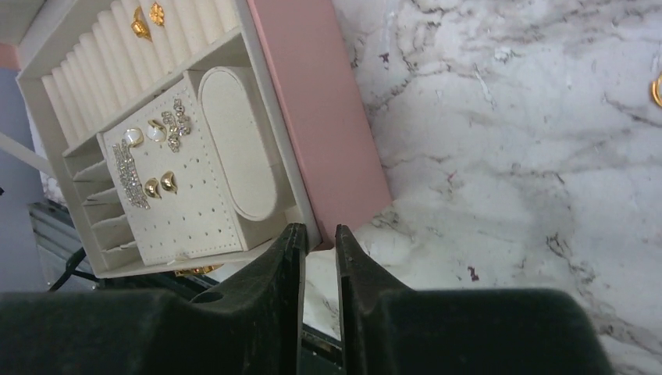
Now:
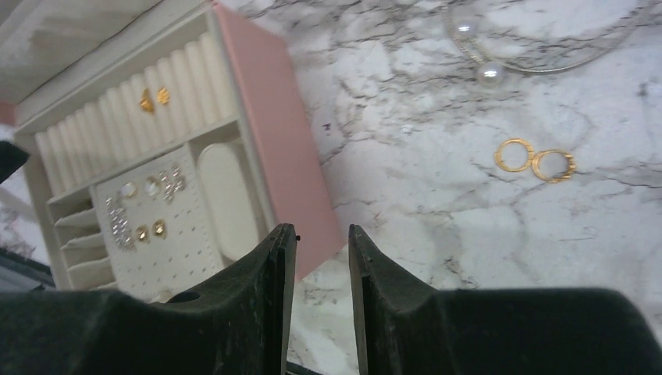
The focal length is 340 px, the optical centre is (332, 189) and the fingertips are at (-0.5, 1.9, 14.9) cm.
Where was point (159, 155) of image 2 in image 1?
[159, 92]
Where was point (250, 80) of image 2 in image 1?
out of view
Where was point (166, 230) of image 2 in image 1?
[176, 184]
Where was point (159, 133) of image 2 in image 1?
[158, 62]
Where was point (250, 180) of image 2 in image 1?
[264, 117]
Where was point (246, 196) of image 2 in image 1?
[259, 138]
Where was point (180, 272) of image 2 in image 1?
[195, 232]
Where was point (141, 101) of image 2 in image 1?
[133, 25]
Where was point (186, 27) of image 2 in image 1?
out of view
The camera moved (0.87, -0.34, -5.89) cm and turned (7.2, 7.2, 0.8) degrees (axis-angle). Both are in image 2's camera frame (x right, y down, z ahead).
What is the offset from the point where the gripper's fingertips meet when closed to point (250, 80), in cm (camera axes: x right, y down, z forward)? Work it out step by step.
In image 1: out of view, so can't triangulate
Depth by eye ≈ 20.5 cm
Right of the camera = (x - centre x) × depth / focal length = (250 - 332) × 20.5 / 340 = -4.9 cm
Down from the camera = (y - centre y) × depth / focal length = (80 - 189) × 20.5 / 340 = -6.6 cm
From the fingertips = (right, down, depth) - fingertips = (-4.9, -6.6, 20.5) - (-0.5, 1.9, 14.9) = (-4.4, -8.5, 5.6) cm
Between the fingers? no
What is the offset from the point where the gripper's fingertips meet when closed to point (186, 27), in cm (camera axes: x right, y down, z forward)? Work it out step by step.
In image 1: out of view, so can't triangulate
Depth by eye ≈ 20.6 cm
Right of the camera ≈ -9.0 cm
Down from the camera ≈ -9.9 cm
From the fingertips = (right, down, depth) - fingertips = (-9.0, -9.9, 20.6) - (-0.5, 1.9, 14.9) = (-8.5, -11.8, 5.7) cm
Between the fingers? no
